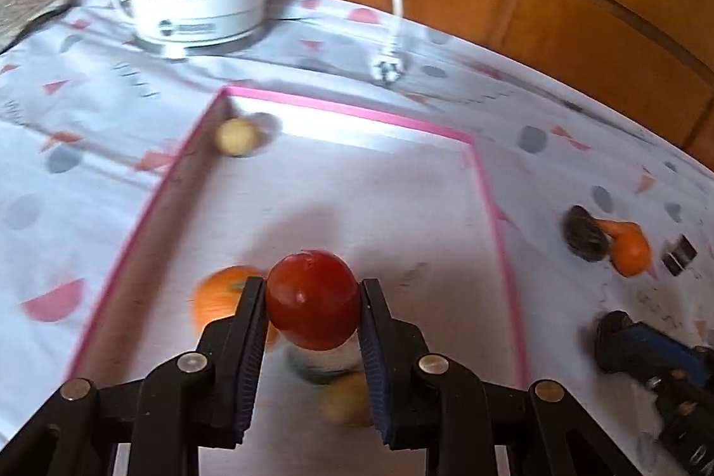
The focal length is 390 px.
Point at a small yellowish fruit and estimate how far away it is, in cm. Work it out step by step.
Pixel: (237, 136)
Opposite edges: (219, 150), (255, 124)
Apparent size = √((255 - 219)² + (150 - 124)²) = 44 px
Actual size ≈ 2.9 cm
Distance from the camera = focal length · actual size / apparent size = 390 · 2.9 / 44 = 25.7 cm
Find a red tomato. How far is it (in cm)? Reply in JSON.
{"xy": [311, 298], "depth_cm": 10.4}
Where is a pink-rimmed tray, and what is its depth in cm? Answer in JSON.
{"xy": [344, 113], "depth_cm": 27.4}
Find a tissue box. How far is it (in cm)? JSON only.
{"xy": [6, 0], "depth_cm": 32.6}
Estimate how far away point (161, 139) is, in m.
0.265
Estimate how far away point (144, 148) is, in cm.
25.6
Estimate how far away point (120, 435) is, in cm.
6.2
